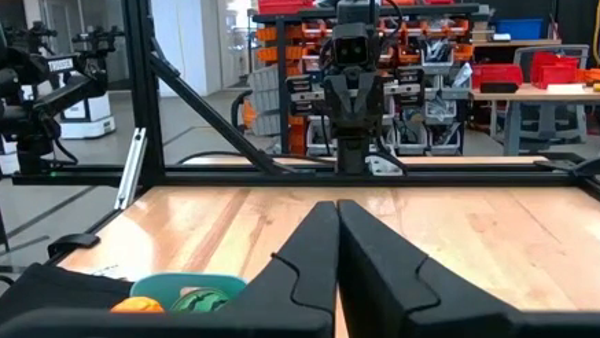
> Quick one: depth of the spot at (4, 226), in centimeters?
259.5 cm
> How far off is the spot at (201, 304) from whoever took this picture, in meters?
0.350 m
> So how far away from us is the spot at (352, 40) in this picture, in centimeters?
58.2 cm
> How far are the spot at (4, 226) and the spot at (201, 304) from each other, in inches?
110.6 in
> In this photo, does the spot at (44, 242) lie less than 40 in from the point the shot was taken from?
no
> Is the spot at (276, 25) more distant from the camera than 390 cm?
no
